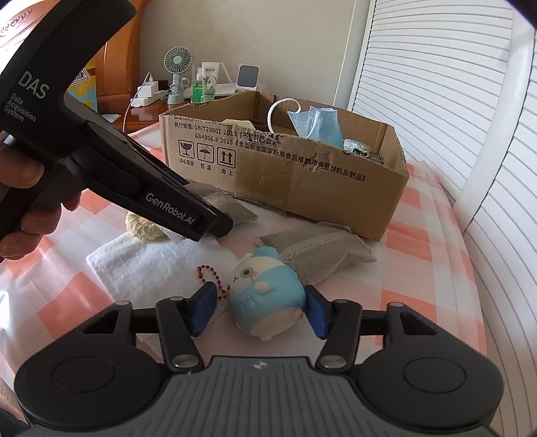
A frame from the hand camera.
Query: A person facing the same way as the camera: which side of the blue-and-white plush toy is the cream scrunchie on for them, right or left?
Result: left
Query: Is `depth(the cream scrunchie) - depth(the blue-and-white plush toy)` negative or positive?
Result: positive
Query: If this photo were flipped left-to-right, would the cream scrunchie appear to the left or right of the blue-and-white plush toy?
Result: right
